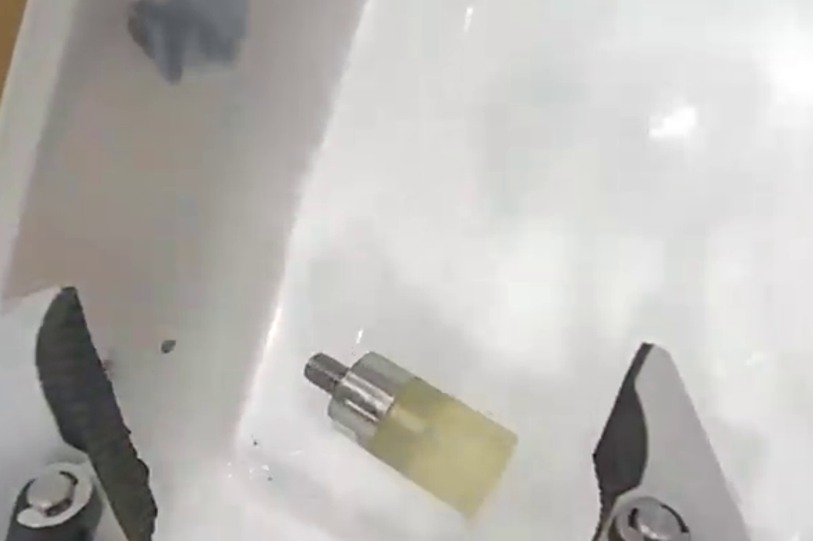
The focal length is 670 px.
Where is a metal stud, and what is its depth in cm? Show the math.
Position in the image: (416, 424)
Edges: (307, 363), (497, 479)
Size in pixels = √((497 − 307)² + (479 − 363)²) = 223 px
Physical size ≈ 6.4 cm
Distance = focal length × physical size ÷ size in pixels = 670 × 6.4 ÷ 223 = 19.2 cm
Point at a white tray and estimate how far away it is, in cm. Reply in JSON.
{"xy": [733, 216], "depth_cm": 15.9}
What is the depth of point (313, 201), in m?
0.203
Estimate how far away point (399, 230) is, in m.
0.193
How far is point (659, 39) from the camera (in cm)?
16.3
